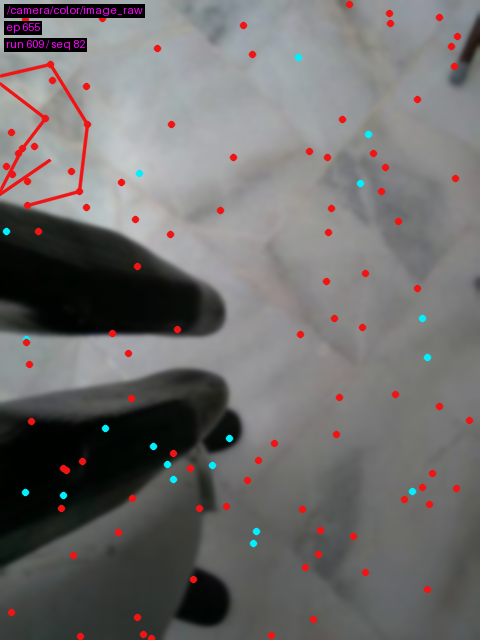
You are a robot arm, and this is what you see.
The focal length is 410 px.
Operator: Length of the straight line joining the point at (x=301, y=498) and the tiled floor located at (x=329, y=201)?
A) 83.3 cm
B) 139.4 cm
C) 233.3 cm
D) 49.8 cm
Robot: D)
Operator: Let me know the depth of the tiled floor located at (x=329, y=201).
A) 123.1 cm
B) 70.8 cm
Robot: B)
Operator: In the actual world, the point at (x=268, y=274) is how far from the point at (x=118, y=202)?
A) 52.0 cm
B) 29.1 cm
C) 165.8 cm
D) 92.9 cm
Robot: B)
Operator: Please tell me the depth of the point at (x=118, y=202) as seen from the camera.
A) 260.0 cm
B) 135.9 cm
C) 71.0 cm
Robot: C)
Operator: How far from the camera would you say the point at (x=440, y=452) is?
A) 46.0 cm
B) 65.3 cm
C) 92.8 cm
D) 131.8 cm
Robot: B)
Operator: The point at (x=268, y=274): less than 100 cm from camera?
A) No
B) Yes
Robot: B)
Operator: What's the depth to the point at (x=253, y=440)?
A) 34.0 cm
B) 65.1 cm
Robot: B)
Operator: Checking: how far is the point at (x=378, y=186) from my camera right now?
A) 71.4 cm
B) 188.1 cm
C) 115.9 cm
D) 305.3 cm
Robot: A)
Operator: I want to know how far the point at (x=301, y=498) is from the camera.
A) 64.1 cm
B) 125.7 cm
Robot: A)
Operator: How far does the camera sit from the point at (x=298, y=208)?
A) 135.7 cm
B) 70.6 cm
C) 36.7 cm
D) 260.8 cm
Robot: B)
